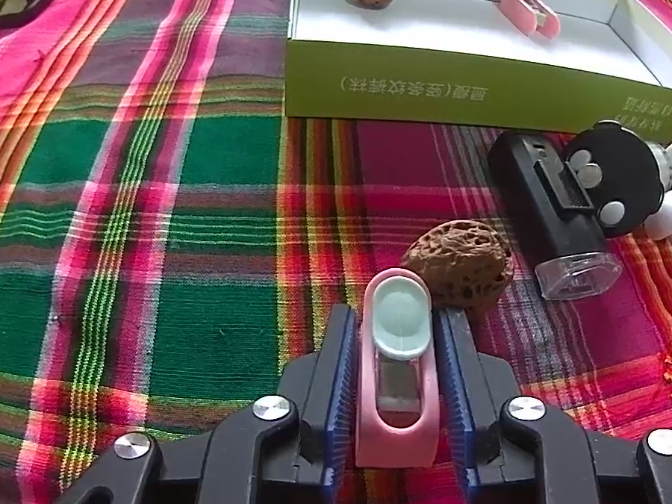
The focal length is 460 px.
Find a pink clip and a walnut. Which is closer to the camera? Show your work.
Pink clip: pixel (397, 428), depth: about 8.9 cm
Walnut: pixel (464, 260), depth: about 12.0 cm
Compare the depths: 8.9 < 12.0
Closer: pink clip
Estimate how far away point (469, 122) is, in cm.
19.6
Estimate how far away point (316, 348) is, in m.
0.124
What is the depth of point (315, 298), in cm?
13.4
